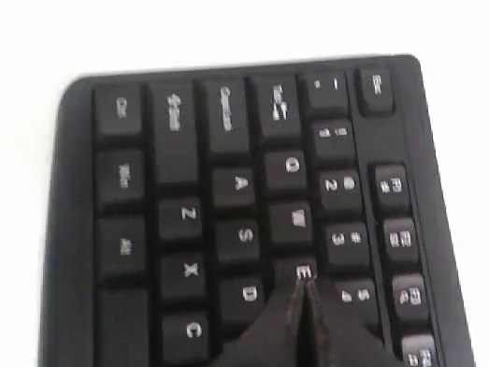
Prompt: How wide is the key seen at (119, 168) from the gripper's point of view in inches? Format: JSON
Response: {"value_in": 0.6}

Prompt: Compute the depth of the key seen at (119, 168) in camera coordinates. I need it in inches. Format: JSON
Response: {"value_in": 6.3}

